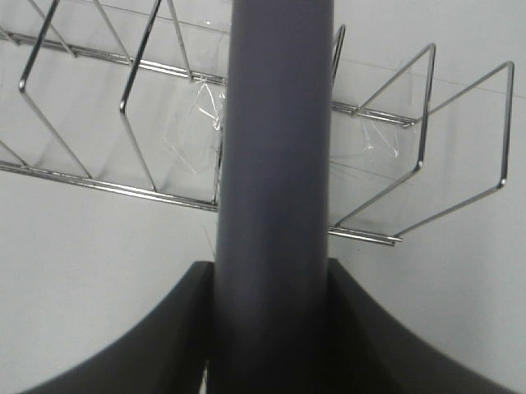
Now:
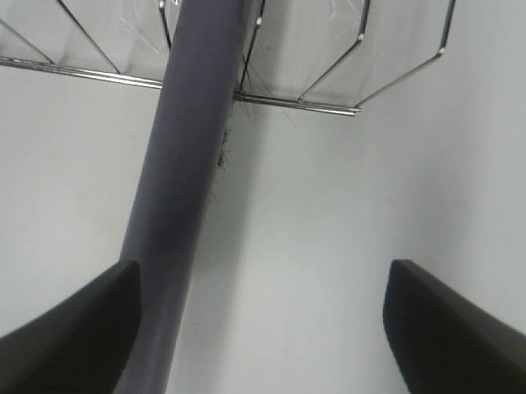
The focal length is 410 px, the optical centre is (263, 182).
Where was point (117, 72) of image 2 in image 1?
[154, 190]
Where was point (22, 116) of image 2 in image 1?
[48, 229]
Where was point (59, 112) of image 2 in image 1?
[87, 227]
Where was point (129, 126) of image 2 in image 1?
[157, 245]
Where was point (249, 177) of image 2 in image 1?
hidden
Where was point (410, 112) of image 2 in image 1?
[452, 245]
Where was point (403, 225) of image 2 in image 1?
hidden
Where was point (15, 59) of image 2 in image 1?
[54, 172]
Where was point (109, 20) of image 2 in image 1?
[153, 141]
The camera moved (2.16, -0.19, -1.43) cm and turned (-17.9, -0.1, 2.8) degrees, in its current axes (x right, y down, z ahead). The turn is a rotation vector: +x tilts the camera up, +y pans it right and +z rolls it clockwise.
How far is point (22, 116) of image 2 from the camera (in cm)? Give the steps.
Same point in image 1: (48, 229)
Lens distortion: small
Corrected for the turn = (48, 229) rotated by (17.9, 0.1, -2.8) degrees = (46, 110)
Shift in x = 46 - 22 = 24 px
Pixels from centre = 46 - 263 = -217 px
Depth = (focal length * move right - pixels from centre * move ahead) / shift = (410 * 2.16 - (-217) * (-1.43)) / 24 = (885.6 - 310.31) / 24 = 575.29 / 24 = 24.0 cm
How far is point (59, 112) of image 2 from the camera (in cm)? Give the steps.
Same point in image 1: (87, 227)
Lens distortion: small
Corrected for the turn = (87, 227) rotated by (17.9, 0.1, -2.8) degrees = (85, 106)
Shift in x = 85 - 59 = 26 px
Pixels from centre = 85 - 263 = -178 px
Depth = (focal length * move right - pixels from centre * move ahead) / shift = (410 * 2.16 - (-178) * (-1.43)) / 26 = (885.6 - 254.54) / 26 = 631.06 / 26 = 24.3 cm
